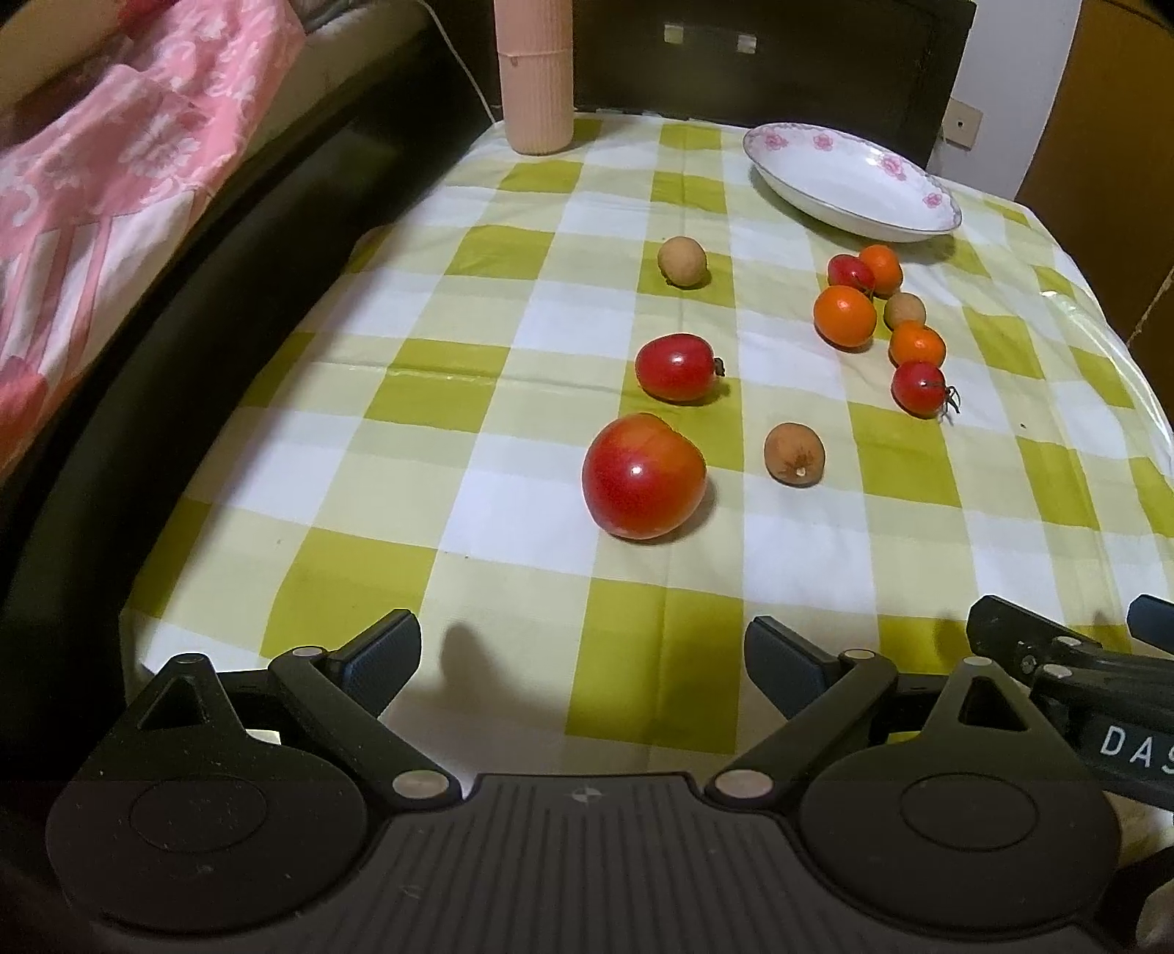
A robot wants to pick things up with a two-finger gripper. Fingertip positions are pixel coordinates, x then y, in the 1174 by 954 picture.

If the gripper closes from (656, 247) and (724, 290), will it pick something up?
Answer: Yes

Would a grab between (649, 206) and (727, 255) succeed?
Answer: No

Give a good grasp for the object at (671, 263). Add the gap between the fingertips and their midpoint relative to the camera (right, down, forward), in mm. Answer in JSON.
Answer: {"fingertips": [[637, 263], [722, 280]], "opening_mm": 50, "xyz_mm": [54, -129, 292]}

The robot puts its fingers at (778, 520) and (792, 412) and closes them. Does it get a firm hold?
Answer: Yes

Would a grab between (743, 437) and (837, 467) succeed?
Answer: Yes

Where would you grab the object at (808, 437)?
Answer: [[765, 415], [820, 513]]

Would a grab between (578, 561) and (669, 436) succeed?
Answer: Yes

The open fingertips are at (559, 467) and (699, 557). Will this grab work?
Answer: Yes

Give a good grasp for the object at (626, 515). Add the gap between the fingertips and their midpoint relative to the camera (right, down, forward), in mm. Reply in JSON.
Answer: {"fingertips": [[553, 481], [725, 517]], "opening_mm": 66, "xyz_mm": [20, 1, 203]}

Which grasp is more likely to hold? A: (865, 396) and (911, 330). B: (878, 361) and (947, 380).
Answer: B

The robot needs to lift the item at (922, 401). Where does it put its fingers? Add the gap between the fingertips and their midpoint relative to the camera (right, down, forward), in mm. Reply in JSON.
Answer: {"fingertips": [[869, 369], [950, 375]], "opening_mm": 61, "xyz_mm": [179, -69, 256]}

